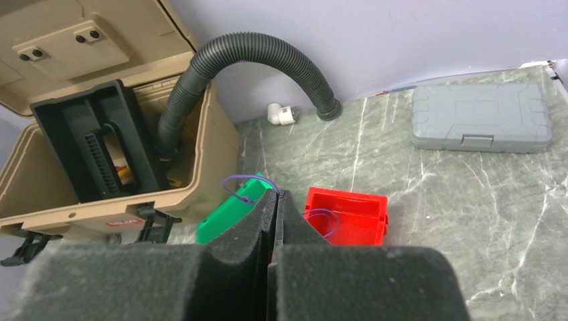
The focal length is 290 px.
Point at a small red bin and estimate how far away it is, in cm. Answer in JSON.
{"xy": [360, 208], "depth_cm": 47.3}
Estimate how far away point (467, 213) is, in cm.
45.6
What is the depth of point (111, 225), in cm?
55.9
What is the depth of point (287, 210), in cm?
11.0
